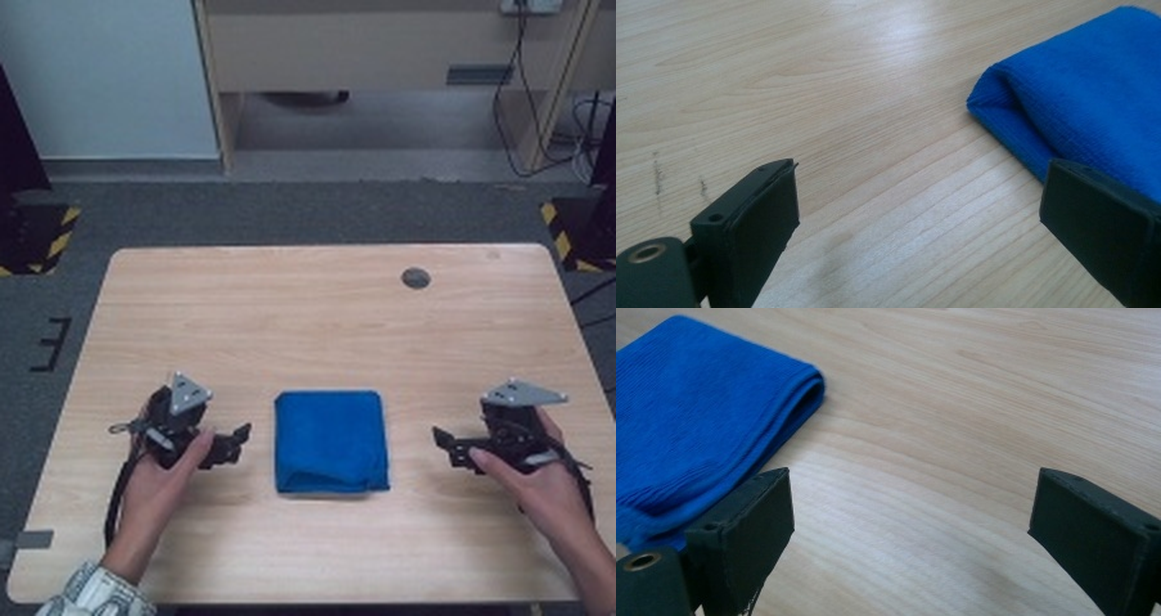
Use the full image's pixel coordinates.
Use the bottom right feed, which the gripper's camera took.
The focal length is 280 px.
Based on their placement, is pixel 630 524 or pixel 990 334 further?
pixel 990 334

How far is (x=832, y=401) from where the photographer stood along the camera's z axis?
19.6 cm

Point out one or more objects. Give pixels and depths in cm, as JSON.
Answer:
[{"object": "blue cloth", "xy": [693, 417], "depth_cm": 17.3}]

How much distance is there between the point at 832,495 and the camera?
6.04 inches

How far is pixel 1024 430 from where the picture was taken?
16.7cm

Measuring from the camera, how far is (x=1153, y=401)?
0.560 ft

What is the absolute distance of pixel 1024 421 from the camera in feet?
0.560

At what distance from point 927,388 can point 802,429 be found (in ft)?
0.293

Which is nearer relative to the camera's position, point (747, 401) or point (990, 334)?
point (747, 401)

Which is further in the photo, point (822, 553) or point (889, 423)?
point (889, 423)

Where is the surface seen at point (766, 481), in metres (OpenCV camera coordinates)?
(-0.036, 0.006, 0.081)

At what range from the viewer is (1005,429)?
169mm

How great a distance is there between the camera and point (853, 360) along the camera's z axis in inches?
8.66

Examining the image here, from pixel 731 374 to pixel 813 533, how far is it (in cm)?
11.9

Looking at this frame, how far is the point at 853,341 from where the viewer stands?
0.765 feet

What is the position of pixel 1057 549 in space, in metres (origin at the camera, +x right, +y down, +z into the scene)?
(0.051, 0.027, 0.084)

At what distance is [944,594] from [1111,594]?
0.068 m
